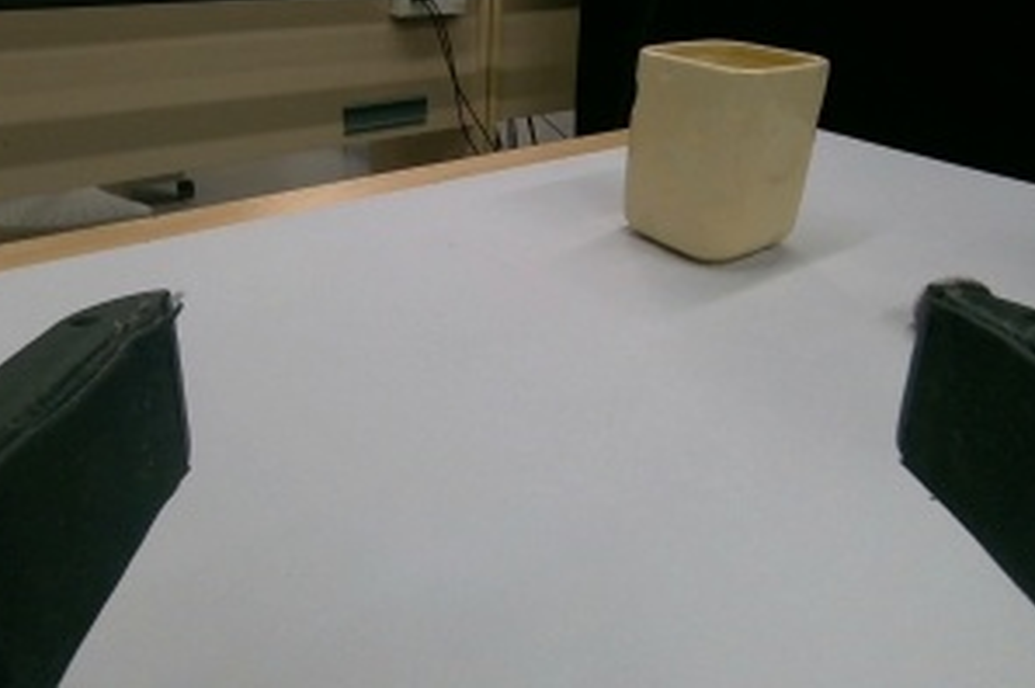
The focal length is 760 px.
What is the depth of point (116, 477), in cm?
7.6
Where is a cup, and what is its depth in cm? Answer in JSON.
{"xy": [731, 95], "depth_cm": 38.3}
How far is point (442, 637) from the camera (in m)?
0.205
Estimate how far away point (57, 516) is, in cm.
6.7
